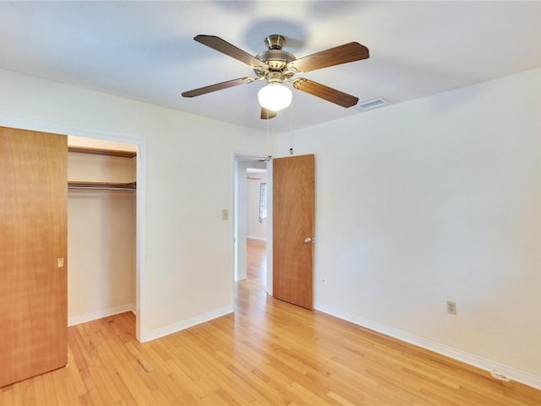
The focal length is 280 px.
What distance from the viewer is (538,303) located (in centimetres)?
211

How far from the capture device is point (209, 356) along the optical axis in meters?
2.66

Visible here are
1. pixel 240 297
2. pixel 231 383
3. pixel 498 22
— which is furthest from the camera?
pixel 240 297

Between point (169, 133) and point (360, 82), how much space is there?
6.88 ft

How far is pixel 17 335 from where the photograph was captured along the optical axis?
2.35 meters

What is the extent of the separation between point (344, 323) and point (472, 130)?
248 centimetres

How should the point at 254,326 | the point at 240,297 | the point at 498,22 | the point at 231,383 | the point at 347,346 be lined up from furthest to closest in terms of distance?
the point at 240,297
the point at 254,326
the point at 347,346
the point at 231,383
the point at 498,22

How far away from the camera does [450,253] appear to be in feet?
8.42

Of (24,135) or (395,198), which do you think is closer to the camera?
(24,135)

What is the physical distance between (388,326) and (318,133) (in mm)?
2512

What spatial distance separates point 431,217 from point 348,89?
151 cm

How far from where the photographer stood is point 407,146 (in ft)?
9.44

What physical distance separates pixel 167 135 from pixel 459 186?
3.05 metres

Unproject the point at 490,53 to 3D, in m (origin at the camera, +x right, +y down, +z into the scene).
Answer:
(1.55, -1.05, 1.89)

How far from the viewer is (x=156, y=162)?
3077 mm

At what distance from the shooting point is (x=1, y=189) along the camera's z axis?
228 centimetres

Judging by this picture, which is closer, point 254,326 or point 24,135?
point 24,135

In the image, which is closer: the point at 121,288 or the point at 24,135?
the point at 24,135

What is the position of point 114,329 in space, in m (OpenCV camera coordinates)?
(-1.79, 1.46, 3.26)

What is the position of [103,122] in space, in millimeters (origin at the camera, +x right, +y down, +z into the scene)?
(-1604, -775, 2722)

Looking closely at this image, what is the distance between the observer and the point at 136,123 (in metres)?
2.93

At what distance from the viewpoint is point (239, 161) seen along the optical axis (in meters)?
5.29

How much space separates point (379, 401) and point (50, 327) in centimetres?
280
